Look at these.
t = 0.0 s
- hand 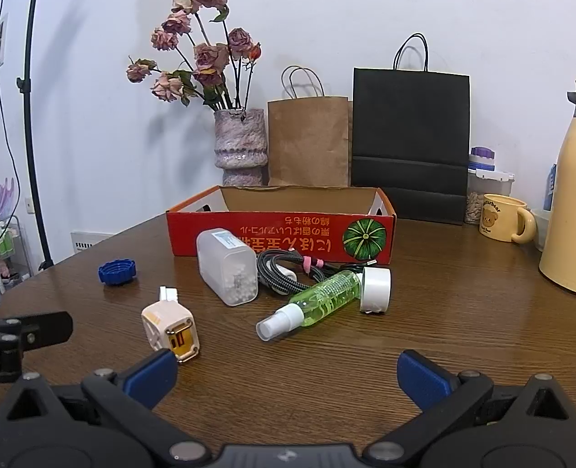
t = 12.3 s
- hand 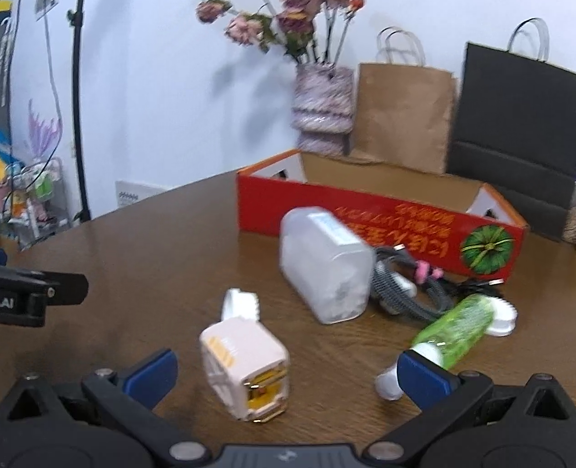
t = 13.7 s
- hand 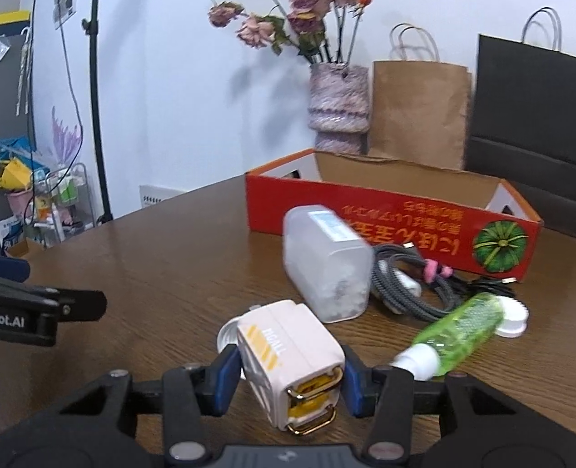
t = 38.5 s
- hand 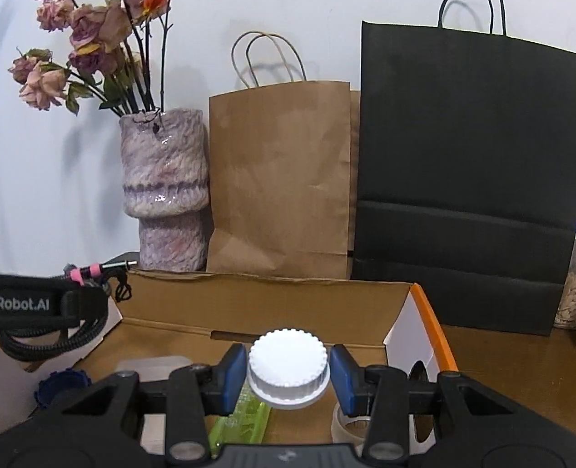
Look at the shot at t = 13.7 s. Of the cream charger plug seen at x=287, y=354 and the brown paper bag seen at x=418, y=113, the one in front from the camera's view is the cream charger plug.
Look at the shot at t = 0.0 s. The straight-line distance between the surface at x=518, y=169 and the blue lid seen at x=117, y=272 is 88.7 cm.
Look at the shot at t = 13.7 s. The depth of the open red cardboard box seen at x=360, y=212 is 35.1 cm.
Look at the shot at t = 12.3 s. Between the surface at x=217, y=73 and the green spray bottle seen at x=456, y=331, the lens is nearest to the green spray bottle seen at x=456, y=331.
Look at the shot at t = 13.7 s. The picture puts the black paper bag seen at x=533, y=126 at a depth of 46.2 cm.
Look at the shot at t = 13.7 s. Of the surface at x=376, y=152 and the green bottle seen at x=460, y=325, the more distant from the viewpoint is the surface at x=376, y=152.
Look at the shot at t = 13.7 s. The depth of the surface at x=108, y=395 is 7.0 cm.
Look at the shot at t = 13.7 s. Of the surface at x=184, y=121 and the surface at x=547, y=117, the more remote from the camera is the surface at x=184, y=121.
